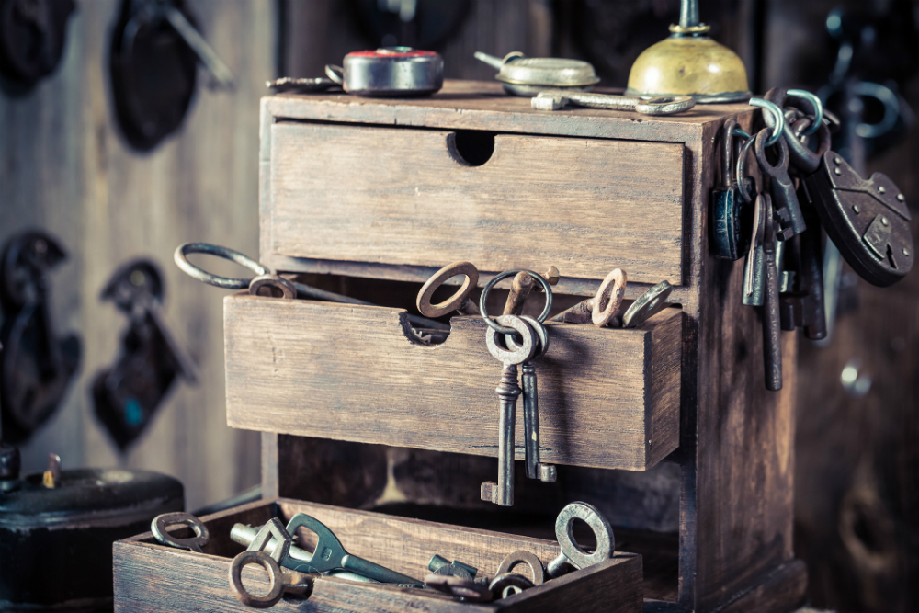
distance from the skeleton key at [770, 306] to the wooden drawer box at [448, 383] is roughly 160 mm
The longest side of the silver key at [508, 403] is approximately 81 mm.
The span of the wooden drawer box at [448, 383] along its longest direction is 201 mm.
